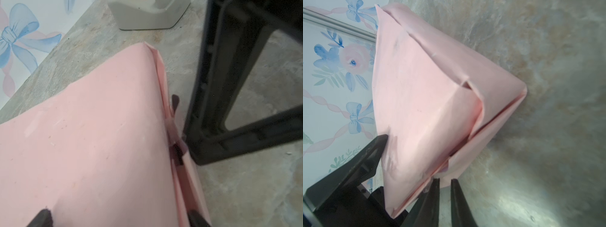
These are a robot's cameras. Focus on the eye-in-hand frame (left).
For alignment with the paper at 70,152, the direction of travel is left.
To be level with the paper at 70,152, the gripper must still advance 1.4 in.
